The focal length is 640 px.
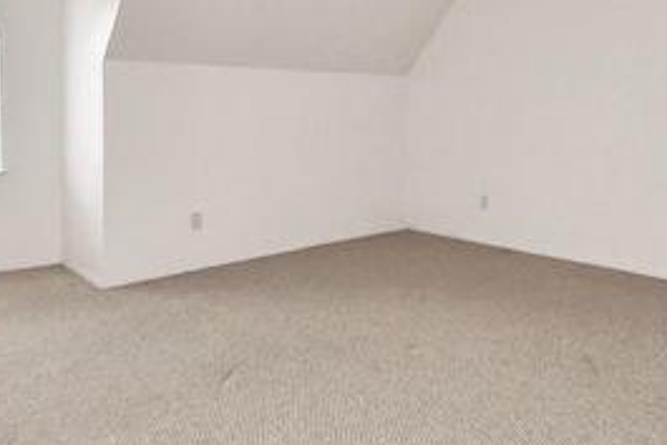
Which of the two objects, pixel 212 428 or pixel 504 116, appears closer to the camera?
pixel 212 428

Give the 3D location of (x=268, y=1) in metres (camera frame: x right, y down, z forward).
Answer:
(-0.42, -1.52, 4.36)

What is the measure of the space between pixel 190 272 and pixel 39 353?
138cm

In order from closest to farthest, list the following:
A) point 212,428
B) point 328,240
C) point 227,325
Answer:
point 212,428, point 227,325, point 328,240

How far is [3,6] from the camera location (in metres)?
4.81

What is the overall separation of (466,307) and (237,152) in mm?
2169

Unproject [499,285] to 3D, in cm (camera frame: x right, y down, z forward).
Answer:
(108, 39, 405)

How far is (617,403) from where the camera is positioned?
7.91 ft

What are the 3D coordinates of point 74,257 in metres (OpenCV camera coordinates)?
(-1.67, 0.17, 5.06)

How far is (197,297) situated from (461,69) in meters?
2.66

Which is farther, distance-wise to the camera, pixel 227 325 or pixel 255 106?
pixel 255 106

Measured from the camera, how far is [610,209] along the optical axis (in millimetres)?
4161

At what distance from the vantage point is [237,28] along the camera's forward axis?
448cm

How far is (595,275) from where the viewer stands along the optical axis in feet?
13.4

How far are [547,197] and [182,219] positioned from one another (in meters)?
2.57

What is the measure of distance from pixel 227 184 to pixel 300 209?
67 centimetres

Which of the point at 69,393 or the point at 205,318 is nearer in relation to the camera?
the point at 69,393

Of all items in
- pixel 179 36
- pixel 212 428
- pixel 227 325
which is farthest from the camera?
pixel 179 36

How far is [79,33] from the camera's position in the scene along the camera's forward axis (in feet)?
15.2

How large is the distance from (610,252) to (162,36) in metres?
3.30

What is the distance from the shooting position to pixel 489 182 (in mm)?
5070

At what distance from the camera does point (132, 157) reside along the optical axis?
4.49 metres

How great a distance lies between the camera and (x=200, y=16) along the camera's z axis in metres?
4.26
